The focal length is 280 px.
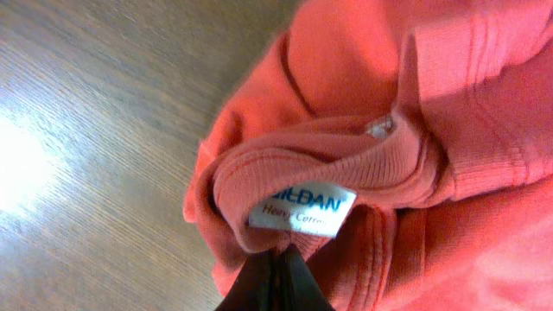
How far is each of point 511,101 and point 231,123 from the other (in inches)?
4.91

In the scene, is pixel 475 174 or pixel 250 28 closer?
pixel 475 174

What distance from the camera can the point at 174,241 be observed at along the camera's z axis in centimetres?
17.4

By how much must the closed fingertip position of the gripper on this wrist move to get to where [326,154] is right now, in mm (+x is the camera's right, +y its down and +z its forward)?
(21, -35, 16)

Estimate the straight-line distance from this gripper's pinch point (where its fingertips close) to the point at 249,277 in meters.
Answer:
0.028

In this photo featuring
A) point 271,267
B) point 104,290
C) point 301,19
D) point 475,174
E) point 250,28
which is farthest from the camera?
point 104,290

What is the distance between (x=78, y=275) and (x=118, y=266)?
0.028 meters

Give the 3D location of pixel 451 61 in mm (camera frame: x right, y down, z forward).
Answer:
(73, -38, 114)

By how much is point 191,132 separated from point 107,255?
0.318 ft

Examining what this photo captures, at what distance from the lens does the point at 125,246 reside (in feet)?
0.577

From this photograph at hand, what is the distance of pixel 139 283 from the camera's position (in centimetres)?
17.9

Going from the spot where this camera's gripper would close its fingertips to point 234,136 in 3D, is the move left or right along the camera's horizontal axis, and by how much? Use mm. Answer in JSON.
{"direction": "left", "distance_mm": 20}

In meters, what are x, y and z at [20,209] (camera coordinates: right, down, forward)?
(-0.160, 0.035, 0.175)

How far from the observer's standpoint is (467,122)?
0.379 ft

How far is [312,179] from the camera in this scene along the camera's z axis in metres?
0.103

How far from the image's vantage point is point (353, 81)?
13.2 cm

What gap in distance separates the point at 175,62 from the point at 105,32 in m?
0.044

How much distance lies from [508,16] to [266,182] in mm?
116

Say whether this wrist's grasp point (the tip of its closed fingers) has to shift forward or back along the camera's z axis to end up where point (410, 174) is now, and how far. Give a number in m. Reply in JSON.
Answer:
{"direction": "forward", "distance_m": 0.019}

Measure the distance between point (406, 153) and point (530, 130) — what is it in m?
0.051

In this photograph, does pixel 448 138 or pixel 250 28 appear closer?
pixel 448 138

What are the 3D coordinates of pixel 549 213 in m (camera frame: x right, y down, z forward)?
(0.115, 0.025, 0.116)

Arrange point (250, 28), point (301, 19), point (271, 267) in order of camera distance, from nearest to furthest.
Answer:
point (271, 267) → point (301, 19) → point (250, 28)

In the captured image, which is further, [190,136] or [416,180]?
[190,136]

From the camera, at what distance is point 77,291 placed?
0.595 ft

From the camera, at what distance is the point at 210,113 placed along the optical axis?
16.3 cm

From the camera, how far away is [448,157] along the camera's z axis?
11.6 centimetres
